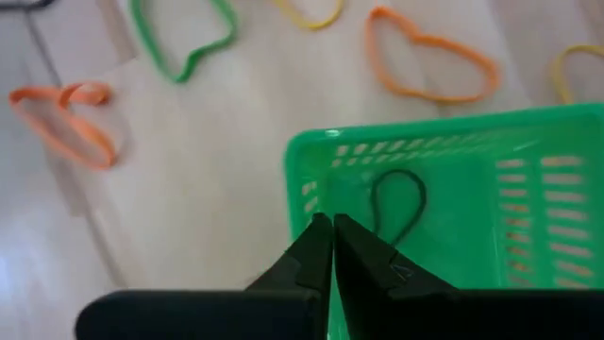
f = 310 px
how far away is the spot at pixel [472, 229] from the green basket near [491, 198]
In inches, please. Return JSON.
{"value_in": 0.7}
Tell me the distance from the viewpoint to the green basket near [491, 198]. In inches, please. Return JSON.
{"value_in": 6.2}
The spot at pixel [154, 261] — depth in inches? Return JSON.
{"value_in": 6.2}
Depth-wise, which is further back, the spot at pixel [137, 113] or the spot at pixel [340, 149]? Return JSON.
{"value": "spot at pixel [137, 113]"}
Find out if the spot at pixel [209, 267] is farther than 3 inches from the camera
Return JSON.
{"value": true}
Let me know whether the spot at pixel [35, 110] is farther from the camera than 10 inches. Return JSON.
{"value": false}
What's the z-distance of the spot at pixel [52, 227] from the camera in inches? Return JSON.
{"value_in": 6.2}
